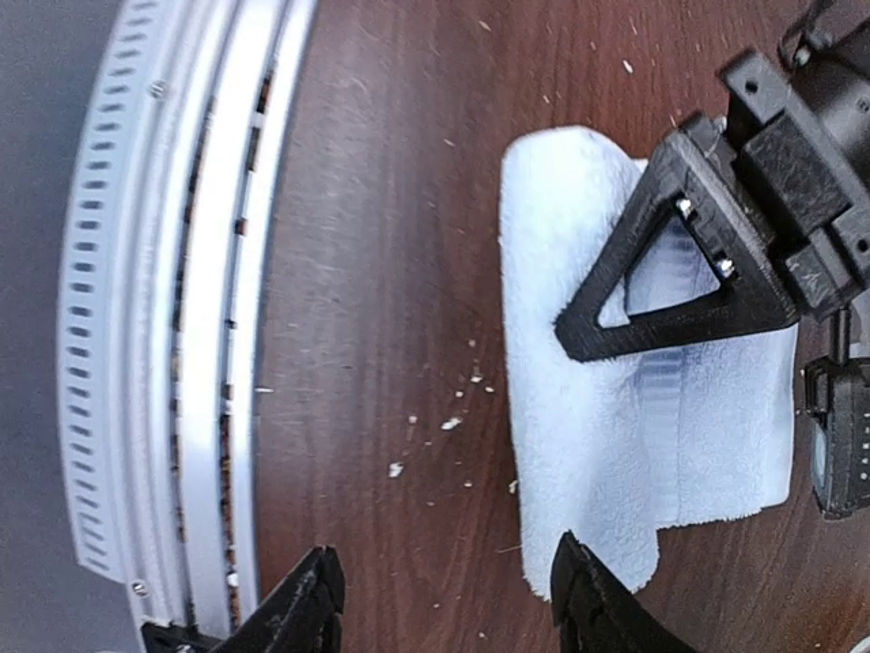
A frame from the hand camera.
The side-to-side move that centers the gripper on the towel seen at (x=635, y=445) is 77mm to the right.
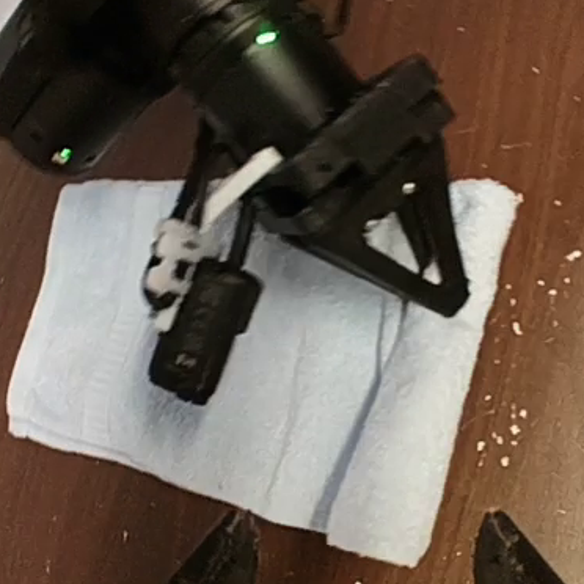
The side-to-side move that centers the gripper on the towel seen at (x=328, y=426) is 15mm to the left.
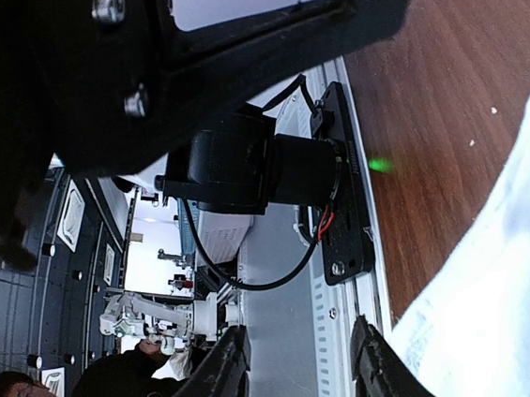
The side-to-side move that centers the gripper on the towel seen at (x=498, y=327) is 89mm to the right.
